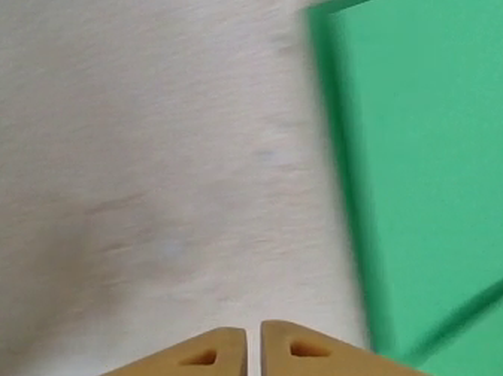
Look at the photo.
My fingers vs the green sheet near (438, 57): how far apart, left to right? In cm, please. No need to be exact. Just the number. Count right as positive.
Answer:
5
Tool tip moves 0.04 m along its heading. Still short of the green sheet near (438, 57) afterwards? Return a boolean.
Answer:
true
